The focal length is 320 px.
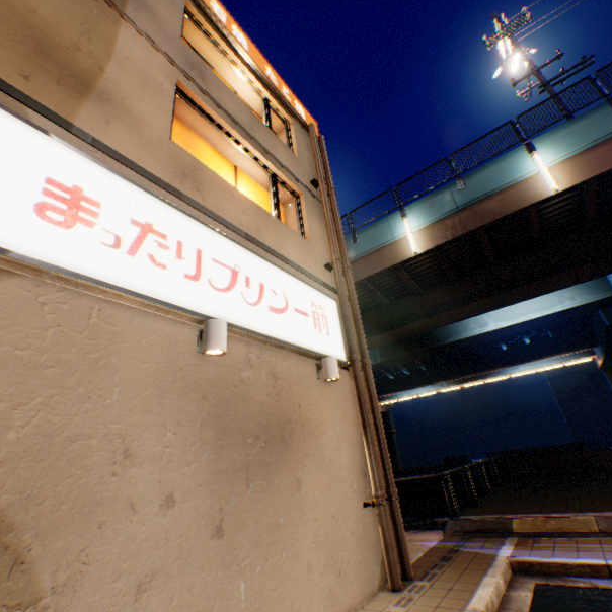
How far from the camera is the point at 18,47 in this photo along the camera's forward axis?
3.60m

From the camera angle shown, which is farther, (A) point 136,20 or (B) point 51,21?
(A) point 136,20

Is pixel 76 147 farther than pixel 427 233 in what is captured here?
No

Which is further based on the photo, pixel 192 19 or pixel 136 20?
pixel 192 19

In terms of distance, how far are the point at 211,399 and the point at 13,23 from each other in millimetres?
4839

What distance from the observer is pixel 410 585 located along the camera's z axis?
17.5ft

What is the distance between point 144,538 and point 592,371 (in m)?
52.7

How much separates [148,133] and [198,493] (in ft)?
15.9

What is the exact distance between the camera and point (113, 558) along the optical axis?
8.85ft

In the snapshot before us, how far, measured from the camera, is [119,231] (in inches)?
139

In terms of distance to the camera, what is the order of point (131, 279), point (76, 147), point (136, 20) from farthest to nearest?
1. point (136, 20)
2. point (76, 147)
3. point (131, 279)

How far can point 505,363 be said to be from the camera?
27.8m

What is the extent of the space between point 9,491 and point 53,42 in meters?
4.97

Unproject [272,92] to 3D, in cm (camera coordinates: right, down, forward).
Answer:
(-98, -618, 938)

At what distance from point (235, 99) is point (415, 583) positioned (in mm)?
10098

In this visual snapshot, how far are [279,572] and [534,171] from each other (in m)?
14.2

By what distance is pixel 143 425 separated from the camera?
326cm

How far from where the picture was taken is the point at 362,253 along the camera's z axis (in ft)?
50.2

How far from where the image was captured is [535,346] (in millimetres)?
26817

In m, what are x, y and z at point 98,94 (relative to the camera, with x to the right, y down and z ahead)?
(-2.73, -2.78, 4.27)

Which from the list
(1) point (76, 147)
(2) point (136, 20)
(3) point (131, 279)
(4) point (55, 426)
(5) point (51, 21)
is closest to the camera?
(4) point (55, 426)

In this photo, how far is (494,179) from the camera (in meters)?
12.5

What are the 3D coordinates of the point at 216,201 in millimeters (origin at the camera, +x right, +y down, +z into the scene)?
(-1515, -1774, 5489)
